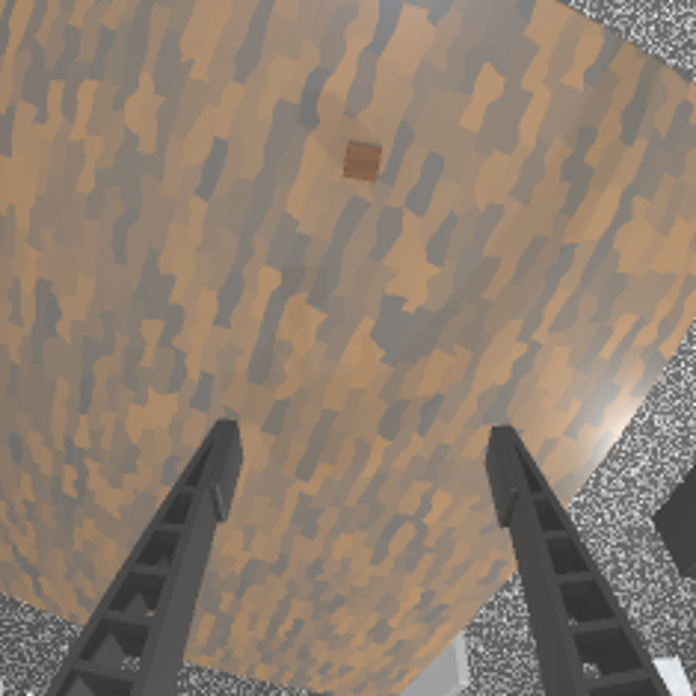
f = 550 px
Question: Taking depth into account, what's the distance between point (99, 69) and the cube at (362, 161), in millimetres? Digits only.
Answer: 224

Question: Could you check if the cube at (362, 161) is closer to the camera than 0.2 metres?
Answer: no

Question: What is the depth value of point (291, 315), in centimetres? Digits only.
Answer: 45.9

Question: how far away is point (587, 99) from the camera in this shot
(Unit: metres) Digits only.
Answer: 0.362

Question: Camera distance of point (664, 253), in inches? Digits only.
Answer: 16.4

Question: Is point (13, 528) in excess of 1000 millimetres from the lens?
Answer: no

